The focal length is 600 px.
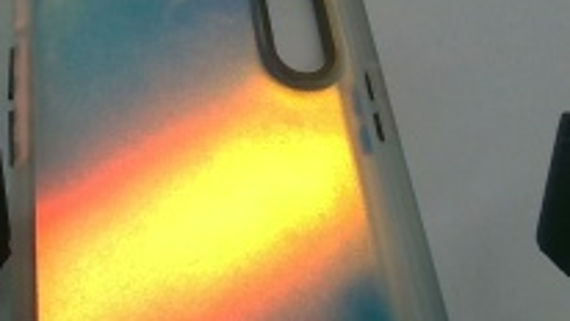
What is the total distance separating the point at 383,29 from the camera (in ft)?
0.492

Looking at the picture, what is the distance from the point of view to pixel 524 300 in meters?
0.138

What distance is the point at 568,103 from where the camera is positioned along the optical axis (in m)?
0.160

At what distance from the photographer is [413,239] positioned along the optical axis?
5.21 inches

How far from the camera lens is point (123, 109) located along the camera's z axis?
10.6 cm

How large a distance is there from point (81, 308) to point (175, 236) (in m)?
0.019

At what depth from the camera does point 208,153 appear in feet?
0.371

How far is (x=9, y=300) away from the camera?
0.090 m

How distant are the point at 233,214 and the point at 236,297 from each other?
0.046ft

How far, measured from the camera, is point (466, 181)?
14.4cm

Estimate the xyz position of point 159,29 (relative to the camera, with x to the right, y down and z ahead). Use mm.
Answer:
(-28, -29, 129)

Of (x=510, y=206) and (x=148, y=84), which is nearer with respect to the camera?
(x=148, y=84)

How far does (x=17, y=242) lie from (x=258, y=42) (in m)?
0.070

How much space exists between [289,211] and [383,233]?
0.025 metres

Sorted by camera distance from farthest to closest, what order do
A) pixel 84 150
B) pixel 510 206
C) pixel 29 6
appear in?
1. pixel 510 206
2. pixel 29 6
3. pixel 84 150

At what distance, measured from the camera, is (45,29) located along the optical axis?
12.1 cm

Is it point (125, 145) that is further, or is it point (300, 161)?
point (300, 161)

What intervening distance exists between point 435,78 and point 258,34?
45 mm

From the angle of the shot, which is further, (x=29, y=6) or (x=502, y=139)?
(x=502, y=139)

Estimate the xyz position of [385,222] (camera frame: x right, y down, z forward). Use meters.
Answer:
(0.021, 0.013, 0.131)

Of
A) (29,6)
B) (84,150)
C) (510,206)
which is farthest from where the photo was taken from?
(510,206)

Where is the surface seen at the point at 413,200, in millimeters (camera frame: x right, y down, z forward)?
(27, 9, 136)
